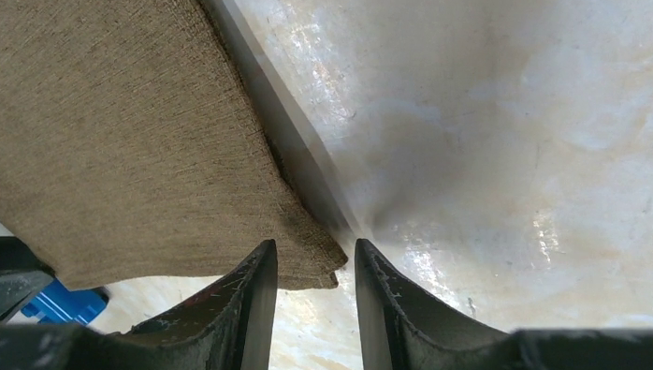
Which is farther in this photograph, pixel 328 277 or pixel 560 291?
pixel 328 277

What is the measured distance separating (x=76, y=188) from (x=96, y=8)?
4.74 inches

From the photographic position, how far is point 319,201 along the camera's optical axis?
154 millimetres

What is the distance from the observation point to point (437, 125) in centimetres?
11.4

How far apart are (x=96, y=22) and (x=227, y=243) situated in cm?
10.2

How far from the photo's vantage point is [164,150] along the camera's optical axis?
16.6 centimetres

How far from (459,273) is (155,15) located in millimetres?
134

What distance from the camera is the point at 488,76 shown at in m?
0.100

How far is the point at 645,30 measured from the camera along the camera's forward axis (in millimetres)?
81

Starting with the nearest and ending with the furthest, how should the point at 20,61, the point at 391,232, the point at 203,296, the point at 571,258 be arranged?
the point at 203,296, the point at 571,258, the point at 391,232, the point at 20,61

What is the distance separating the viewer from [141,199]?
19.9cm

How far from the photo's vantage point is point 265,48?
0.122 meters

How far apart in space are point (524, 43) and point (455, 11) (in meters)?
0.017

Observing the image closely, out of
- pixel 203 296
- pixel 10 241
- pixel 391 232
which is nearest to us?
pixel 203 296

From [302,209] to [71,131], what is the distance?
121 mm

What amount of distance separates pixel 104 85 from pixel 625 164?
17.4cm

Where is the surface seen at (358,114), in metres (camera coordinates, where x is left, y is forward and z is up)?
(-0.010, 0.123, 0.021)

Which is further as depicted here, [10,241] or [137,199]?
[10,241]

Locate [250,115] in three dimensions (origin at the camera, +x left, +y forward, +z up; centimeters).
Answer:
(2.5, 13.4, 2.3)

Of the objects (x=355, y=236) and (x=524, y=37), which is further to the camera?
(x=355, y=236)

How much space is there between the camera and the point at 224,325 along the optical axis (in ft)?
0.237

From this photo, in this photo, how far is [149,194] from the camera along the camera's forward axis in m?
0.193

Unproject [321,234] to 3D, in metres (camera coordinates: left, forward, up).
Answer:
(0.002, 0.153, -0.019)
